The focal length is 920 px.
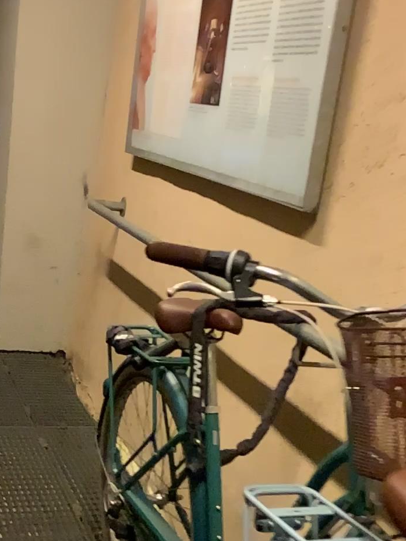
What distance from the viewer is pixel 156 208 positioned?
12.4 feet

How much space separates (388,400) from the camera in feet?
3.94

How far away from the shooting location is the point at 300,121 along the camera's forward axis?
2.50 m

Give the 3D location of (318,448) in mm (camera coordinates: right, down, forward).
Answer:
(287, 443, 2268)

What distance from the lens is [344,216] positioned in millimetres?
2280

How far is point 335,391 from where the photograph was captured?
7.45 feet

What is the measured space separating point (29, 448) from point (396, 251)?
6.33ft

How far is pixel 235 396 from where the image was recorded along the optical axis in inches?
104

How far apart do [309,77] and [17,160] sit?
8.24 ft

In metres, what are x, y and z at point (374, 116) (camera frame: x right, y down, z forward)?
(0.40, -0.36, 2.19)

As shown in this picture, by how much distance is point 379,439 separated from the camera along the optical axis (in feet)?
4.02

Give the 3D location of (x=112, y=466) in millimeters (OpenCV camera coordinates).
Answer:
(-223, 482, 2257)

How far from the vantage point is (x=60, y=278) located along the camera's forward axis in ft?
15.6

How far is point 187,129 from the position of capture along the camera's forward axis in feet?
11.1
